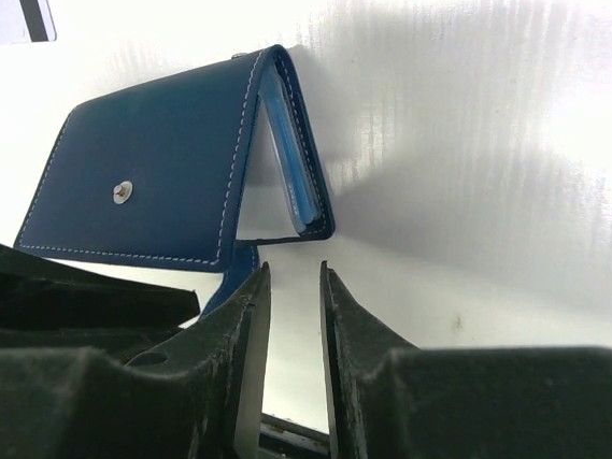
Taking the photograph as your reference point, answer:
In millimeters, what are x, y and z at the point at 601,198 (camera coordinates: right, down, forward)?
(90, -9, 125)

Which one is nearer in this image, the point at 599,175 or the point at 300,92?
the point at 599,175

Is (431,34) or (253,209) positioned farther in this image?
(253,209)

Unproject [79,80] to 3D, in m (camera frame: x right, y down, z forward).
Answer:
(-0.110, -0.072, 0.202)

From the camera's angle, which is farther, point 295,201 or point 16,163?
point 16,163

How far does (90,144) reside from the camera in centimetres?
16.4

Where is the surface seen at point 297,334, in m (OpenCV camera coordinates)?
(-0.004, 0.051, 0.205)

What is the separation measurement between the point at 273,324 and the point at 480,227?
0.11 metres

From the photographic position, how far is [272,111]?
5.81 inches

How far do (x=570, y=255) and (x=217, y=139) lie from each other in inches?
4.73

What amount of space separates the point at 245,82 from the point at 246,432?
0.335 feet

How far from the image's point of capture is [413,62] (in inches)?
5.25

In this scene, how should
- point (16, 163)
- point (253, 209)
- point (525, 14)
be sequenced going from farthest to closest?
point (16, 163)
point (253, 209)
point (525, 14)

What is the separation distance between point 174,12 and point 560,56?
13.8cm

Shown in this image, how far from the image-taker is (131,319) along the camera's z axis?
0.539ft

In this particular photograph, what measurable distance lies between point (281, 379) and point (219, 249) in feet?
0.41

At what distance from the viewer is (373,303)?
7.00 inches

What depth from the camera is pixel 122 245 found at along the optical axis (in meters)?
0.14

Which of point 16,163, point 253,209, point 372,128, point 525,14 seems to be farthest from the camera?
point 16,163

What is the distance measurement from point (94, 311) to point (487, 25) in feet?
0.52

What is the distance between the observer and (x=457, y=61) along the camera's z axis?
0.13m

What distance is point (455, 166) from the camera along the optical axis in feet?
0.46

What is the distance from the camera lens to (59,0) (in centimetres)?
18.7
